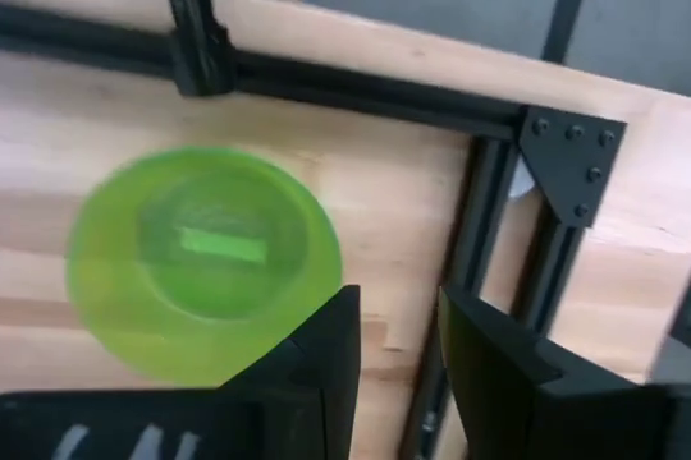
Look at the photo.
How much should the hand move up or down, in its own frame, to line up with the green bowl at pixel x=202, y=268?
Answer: down by 4.7cm
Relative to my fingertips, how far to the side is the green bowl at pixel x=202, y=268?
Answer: left by 10.3cm
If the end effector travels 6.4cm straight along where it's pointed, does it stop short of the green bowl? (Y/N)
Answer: Y
